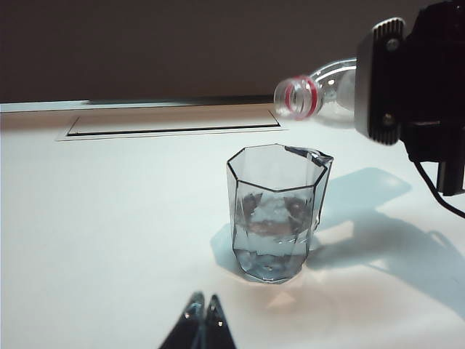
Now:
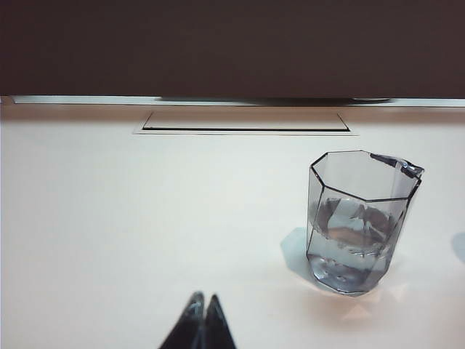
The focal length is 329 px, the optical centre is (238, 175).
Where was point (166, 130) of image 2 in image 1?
[93, 135]
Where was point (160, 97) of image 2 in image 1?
[86, 101]
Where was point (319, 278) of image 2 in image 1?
[246, 271]
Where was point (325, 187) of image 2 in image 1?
[239, 182]
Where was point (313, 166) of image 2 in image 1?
[229, 162]
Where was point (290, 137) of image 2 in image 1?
[222, 135]
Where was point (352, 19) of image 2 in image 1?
[273, 18]
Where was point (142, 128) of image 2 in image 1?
[67, 134]
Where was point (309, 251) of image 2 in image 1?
[234, 246]
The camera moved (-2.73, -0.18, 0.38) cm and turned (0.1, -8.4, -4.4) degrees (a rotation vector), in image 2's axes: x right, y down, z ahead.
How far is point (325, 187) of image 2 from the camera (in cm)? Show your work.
Same point in image 1: (239, 182)
Lens distortion: small
Without the rotation = (239, 182) rotated by (-0.1, 8.4, 4.4) degrees = (287, 185)
Shift in x = 287 - 325 = -38 px
Pixels from centre = 287 - 238 = 49 px
Depth = (focal length · move right - pixels from centre · move ahead) / shift = (329 · (-2.73) - 49 · 0.38) / (-38) = (-898.17 - 18.62) / (-38) = -916.79 / (-38) = 24.1 cm
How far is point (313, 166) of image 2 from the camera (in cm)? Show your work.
Same point in image 1: (229, 162)
Lens distortion: small
Without the rotation = (229, 162) rotated by (-0.1, 8.4, 4.4) degrees = (278, 164)
Shift in x = 278 - 313 = -35 px
Pixels from centre = 278 - 238 = 40 px
Depth = (focal length · move right - pixels from centre · move ahead) / shift = (329 · (-2.73) - 40 · 0.38) / (-35) = (-898.17 - 15.2) / (-35) = -913.37 / (-35) = 26.1 cm
